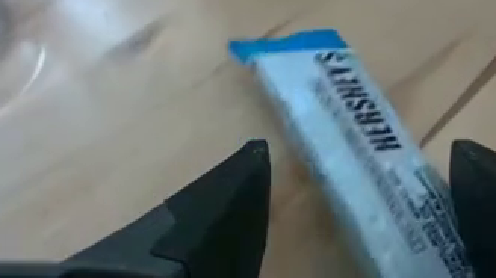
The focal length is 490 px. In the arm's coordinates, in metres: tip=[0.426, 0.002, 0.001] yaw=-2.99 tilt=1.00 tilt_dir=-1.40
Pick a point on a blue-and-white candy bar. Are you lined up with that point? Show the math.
Blue-and-white candy bar: at (344, 123)
Spot straight below the gripper: (362, 160)
Gap right in the picture ≈ -0.004 m
Gap up in the picture ≈ 0.009 m
Picture right, in the arm's axes = (cos(yaw), sin(yaw)) = (cos(-2.99), sin(-2.99)) = (-0.989, -0.151)
Picture up, in the arm's axes = (-sin(yaw), cos(yaw)) = (0.151, -0.989)
Move = gap right * picture right + gap up * picture up = -0.004 * (-0.989, -0.151) + 0.009 * (0.151, -0.989) = (0.005, -0.008) m
Goal = tip + move = (0.426, 0.002) + (0.005, -0.008) = (0.431, -0.006) m
Distance to move = sqrt(0.005^2 + (-0.008)^2) = 0.009 m
Lined up (within 0.02 m)? 0.009 < 0.02, so yes
